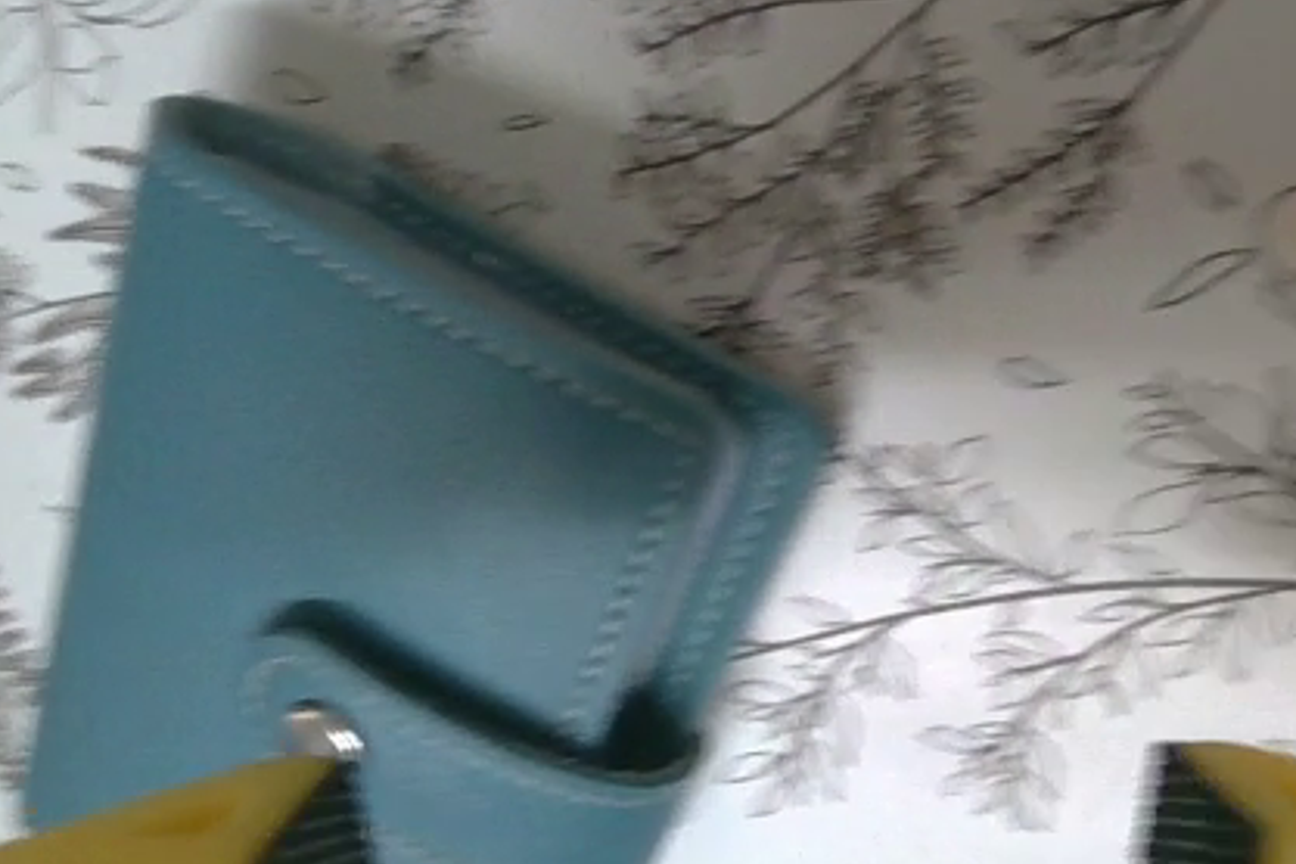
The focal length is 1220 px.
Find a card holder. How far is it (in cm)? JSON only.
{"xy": [418, 489], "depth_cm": 12.2}
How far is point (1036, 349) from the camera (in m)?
0.12
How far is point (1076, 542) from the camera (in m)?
0.12
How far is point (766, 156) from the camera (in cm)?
12.0
